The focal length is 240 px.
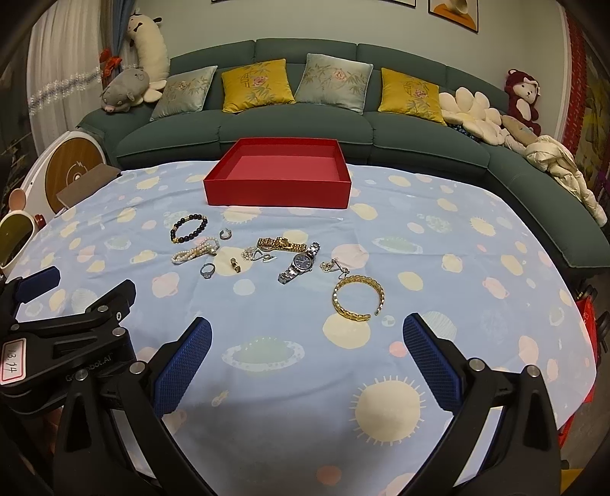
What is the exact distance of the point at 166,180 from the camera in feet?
1.522

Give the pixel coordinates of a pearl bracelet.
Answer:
(194, 250)

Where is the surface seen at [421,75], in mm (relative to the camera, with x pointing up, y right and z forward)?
(1215, 823, 1171)

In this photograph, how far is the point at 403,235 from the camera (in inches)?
13.15

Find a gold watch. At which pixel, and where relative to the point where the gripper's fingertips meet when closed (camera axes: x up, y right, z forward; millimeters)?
(280,243), offset (42, -33, 171)

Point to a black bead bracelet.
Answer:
[188,228]

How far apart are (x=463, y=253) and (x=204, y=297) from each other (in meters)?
0.368

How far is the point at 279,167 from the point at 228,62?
141.3cm

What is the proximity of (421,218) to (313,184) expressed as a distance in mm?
197

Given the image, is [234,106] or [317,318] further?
[234,106]

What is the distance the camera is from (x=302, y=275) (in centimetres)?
27.2

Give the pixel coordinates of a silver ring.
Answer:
(207,270)

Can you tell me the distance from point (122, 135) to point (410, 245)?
155.9 cm

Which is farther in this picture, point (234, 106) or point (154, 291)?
point (234, 106)

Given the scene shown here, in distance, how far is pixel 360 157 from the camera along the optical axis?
39.49 inches

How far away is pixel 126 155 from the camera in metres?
0.955

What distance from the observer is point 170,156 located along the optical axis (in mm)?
982

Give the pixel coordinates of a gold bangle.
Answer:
(358, 298)

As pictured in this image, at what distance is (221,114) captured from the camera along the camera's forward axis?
3.479ft

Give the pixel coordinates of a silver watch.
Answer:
(299, 263)

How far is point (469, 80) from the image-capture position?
1.127 metres

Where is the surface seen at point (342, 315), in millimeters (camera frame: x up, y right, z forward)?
(-70, 38, 231)

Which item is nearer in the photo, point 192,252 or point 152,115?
point 192,252
